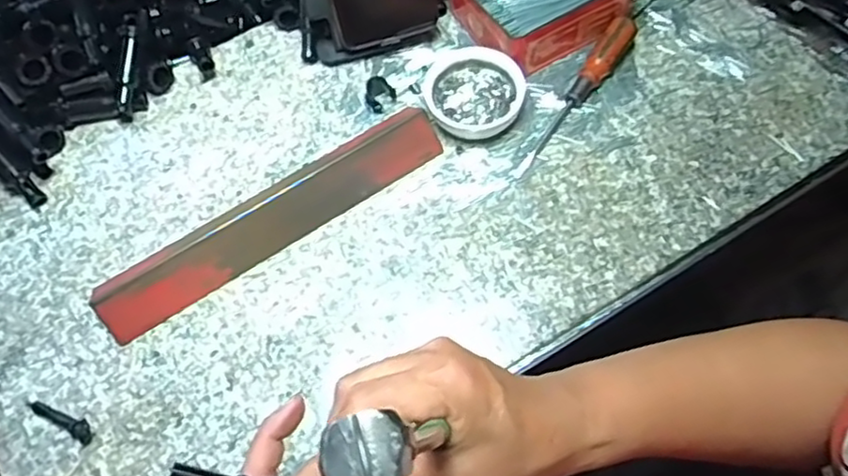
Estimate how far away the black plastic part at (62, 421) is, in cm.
43.1
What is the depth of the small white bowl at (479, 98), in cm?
50.8
